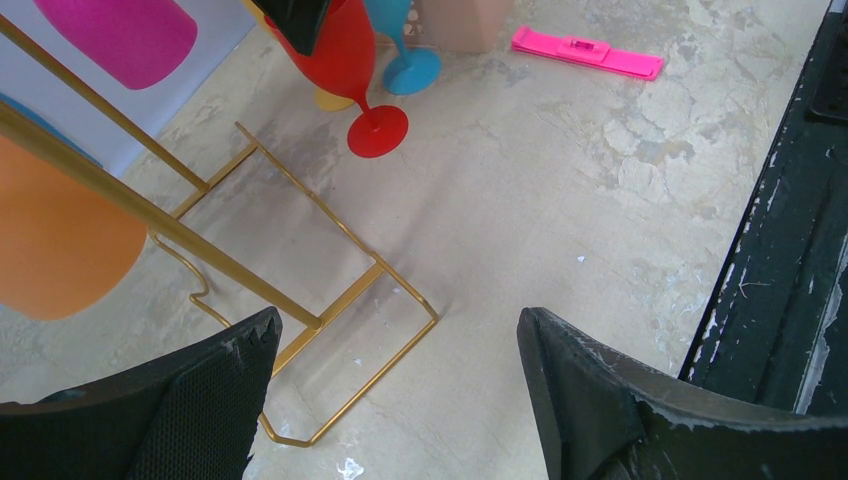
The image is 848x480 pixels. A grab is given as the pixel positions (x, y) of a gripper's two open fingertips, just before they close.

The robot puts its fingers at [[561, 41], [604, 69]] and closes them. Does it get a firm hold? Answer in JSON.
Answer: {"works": false, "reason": "finger_hits_object"}

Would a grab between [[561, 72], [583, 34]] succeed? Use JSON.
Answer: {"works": true}

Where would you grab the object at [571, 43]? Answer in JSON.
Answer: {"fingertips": [[536, 65], [561, 32]]}

